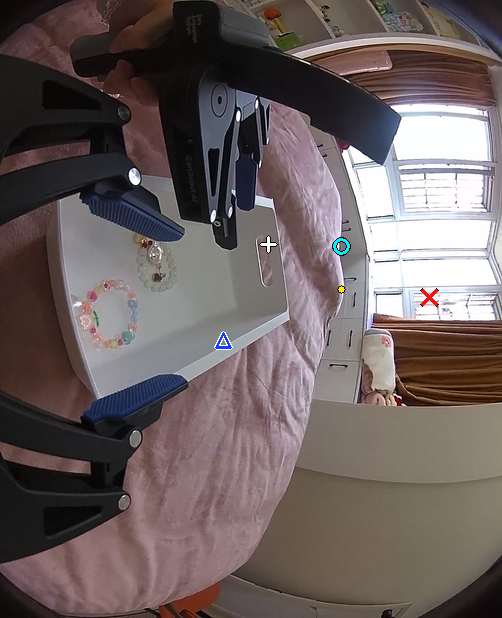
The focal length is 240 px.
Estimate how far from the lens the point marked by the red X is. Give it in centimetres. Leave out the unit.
209.8
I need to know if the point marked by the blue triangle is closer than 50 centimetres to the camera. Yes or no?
yes
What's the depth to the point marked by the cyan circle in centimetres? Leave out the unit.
203.5
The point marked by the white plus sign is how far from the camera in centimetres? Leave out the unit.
34.9
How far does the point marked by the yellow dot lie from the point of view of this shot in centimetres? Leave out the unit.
78.5
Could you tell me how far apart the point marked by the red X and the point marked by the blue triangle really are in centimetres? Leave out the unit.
280.3
